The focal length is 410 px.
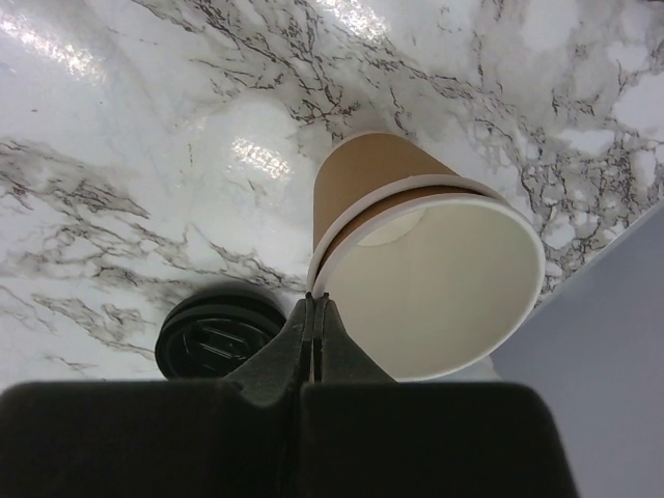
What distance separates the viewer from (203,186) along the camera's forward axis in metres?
0.236

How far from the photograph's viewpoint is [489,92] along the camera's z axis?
229 mm

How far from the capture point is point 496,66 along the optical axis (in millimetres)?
221

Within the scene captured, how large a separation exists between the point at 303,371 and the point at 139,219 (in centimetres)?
20.0

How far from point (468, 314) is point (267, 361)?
0.391ft

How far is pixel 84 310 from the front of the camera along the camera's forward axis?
0.275 meters

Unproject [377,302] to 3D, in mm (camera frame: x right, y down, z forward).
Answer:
(20, 25, 196)

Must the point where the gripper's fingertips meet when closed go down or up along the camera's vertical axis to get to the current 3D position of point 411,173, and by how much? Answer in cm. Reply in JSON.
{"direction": "up", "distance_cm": 4.7}

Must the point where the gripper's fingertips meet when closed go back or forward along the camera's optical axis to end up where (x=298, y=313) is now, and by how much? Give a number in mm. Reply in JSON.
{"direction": "back", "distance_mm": 26}

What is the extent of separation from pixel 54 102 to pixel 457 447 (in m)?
0.242

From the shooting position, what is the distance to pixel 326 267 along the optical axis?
0.448ft

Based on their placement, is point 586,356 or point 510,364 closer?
point 586,356

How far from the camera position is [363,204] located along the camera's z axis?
0.463 ft

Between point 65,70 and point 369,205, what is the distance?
16.6cm

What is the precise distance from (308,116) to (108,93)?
0.101m

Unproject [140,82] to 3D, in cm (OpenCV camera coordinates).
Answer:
(-9.6, -8.4, 20.0)

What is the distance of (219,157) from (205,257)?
0.071 metres

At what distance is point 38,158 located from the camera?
8.41 inches

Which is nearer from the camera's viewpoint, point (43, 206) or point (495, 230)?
point (495, 230)

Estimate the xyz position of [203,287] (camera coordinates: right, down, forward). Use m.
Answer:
(-0.090, 0.025, 0.278)

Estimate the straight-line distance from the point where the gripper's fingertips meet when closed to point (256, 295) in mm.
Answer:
130

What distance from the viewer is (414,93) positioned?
223 mm

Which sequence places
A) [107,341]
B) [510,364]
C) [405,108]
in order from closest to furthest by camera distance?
[405,108], [107,341], [510,364]

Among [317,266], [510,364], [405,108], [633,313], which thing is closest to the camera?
[317,266]

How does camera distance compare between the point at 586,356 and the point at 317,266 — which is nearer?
the point at 317,266

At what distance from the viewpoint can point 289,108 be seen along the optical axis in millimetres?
218

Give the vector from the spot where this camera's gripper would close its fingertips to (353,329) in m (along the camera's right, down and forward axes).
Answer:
(0.014, 0.015, 0.030)
